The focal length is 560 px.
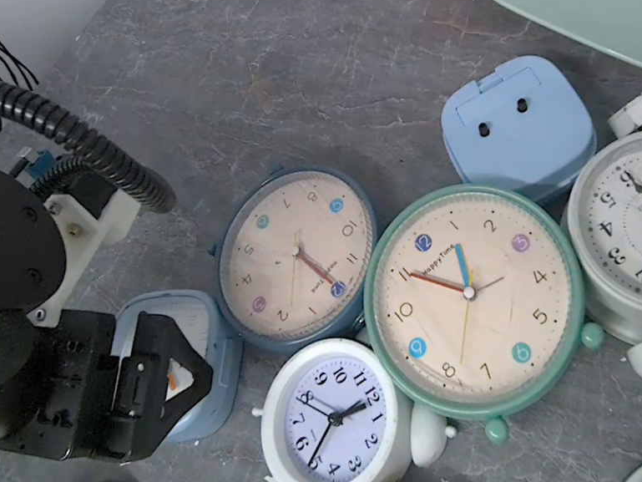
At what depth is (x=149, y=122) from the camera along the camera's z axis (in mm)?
555

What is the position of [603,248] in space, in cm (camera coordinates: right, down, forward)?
(16.0, 0.4, 29.8)

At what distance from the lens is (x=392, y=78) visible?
45.4cm

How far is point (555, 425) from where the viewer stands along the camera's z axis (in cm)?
31.9

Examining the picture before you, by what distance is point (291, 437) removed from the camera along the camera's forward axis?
0.356m

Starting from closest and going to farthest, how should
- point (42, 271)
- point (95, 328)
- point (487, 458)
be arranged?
point (42, 271) < point (95, 328) < point (487, 458)

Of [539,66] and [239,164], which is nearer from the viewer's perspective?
[539,66]

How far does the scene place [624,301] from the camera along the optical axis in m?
0.276

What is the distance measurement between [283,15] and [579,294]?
379 mm

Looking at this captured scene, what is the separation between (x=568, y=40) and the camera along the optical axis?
1.302ft

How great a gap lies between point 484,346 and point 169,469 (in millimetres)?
239

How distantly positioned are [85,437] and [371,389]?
15.0cm

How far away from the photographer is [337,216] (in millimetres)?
396

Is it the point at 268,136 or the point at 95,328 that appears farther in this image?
the point at 268,136

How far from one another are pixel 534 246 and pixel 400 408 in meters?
0.116

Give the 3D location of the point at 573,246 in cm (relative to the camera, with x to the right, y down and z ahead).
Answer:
(14.3, 0.2, 30.0)

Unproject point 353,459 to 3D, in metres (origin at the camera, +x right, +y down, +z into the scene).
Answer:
(0.022, 0.116, 0.336)

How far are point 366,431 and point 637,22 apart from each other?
0.288 metres

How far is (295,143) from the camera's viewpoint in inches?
18.63

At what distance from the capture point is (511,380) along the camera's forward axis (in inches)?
11.64

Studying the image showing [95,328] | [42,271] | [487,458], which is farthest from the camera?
[487,458]

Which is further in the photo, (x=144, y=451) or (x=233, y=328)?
(x=233, y=328)
